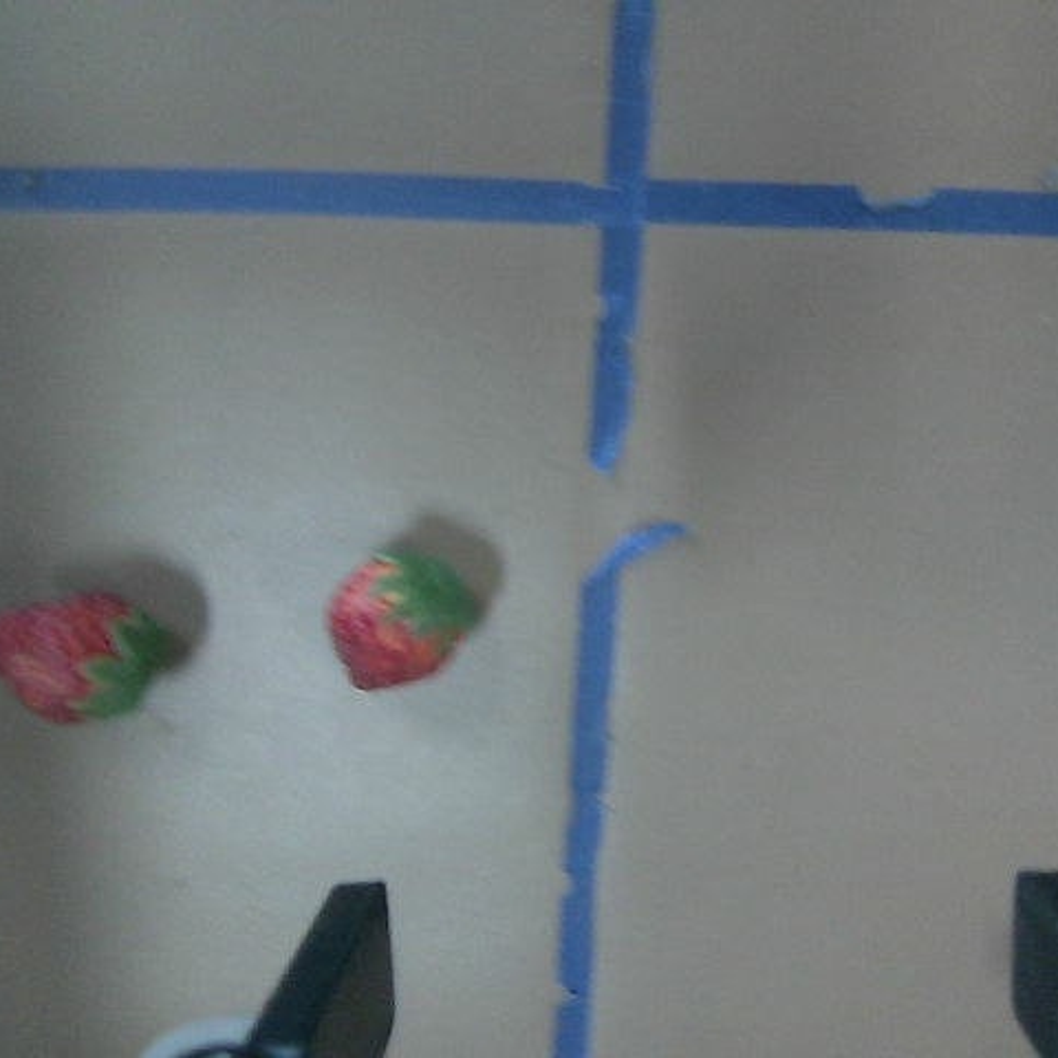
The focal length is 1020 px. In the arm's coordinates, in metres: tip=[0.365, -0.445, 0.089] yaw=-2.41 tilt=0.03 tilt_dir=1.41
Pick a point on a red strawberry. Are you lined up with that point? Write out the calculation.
Red strawberry: pixel (402, 611)
Spot straight below the gripper: (678, 711)
Error right in the image: about -0.061 m
Error up in the image: about 0.034 m
Image right, in the arm's axes = (cos(yaw), sin(yaw)) = (cos(-2.41), sin(-2.41)) = (-0.744, -0.668)
Image up, in the arm's axes = (-sin(yaw), cos(yaw)) = (0.668, -0.744)
Move = error right * image right + error up * image up = -0.061 * (-0.744, -0.668) + 0.034 * (0.668, -0.744) = (0.068, 0.015) m
Goal = tip + move = (0.365, -0.445) + (0.068, 0.015) = (0.433, -0.430) m
Distance to move = sqrt(0.068^2 + 0.015^2) = 0.070 m
Lined up (within 0.02 m)? 0.070 >= 0.02, so no
